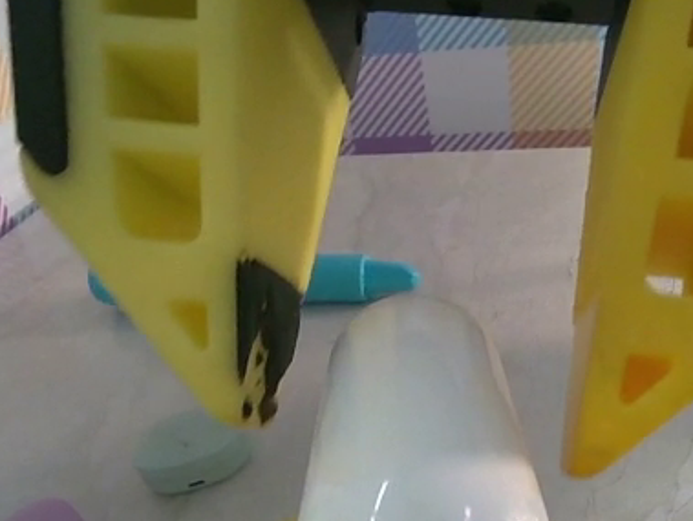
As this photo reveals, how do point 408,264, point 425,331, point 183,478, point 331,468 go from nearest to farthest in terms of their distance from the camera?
point 331,468 → point 425,331 → point 183,478 → point 408,264

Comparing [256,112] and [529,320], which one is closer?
[256,112]

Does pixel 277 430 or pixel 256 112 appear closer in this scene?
pixel 256 112

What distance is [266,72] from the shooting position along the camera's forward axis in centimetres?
8.4

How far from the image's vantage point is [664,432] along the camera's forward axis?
0.344 metres

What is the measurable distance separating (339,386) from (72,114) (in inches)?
1.62

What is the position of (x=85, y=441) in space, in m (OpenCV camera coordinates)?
(-0.151, 0.106, 0.432)

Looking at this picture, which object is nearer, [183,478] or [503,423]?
[503,423]

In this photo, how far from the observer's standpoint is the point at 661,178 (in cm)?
6.7

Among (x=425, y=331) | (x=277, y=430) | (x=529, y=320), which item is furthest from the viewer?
(x=529, y=320)

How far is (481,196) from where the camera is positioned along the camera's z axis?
0.599m

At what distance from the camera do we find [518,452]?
65mm

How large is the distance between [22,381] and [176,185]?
1.516ft

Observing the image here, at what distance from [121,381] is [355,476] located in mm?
443

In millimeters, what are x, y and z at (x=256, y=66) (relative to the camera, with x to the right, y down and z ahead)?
(-10, -21, 81)

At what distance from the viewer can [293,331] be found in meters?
0.102

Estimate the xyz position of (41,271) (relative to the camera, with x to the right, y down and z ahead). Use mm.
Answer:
(-255, 10, 634)

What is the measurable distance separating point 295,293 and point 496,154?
0.592m

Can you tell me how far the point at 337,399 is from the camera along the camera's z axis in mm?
78

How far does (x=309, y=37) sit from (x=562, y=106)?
65.9cm

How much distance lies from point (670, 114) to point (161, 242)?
0.178 ft

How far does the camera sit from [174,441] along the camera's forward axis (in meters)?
0.378

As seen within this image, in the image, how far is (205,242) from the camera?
80 millimetres
